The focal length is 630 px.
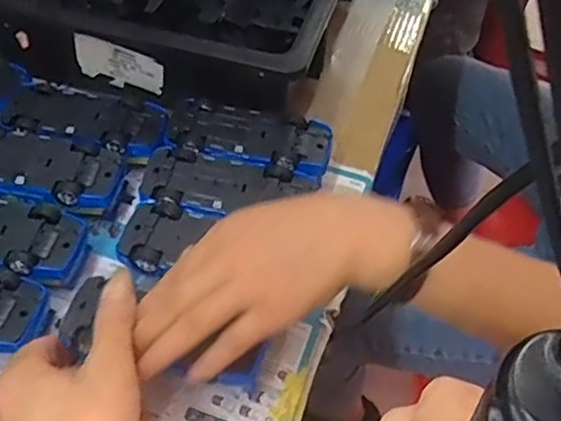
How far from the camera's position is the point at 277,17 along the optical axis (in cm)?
52.2

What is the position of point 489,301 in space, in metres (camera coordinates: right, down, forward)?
(0.118, 0.052, 0.358)

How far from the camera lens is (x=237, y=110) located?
517 mm

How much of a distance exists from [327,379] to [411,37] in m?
0.454

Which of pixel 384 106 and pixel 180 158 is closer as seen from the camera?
pixel 180 158

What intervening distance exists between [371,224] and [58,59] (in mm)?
358

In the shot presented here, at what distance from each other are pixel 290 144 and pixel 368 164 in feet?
0.256

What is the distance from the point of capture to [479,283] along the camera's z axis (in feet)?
1.173

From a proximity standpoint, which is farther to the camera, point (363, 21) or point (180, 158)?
point (363, 21)

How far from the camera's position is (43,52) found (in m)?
0.557

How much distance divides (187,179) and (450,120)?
655 mm

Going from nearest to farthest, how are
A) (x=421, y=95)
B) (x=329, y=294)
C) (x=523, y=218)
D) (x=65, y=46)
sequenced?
1. (x=329, y=294)
2. (x=65, y=46)
3. (x=523, y=218)
4. (x=421, y=95)

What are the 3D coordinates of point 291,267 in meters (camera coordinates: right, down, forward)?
(0.006, 0.031, 0.347)

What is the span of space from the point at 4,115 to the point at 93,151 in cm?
8.7

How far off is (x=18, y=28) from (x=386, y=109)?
332 millimetres

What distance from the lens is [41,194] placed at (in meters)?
0.465

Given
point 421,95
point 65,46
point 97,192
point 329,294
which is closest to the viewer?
point 329,294

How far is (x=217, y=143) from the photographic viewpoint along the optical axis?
1.624 feet

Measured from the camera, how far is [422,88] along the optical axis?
103.8 cm

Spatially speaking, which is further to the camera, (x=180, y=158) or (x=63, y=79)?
(x=63, y=79)

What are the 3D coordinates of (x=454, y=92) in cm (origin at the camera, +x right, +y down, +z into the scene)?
(27.5, -18.7, 100.1)

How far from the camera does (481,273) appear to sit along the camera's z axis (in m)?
0.356

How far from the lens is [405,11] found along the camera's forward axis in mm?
670
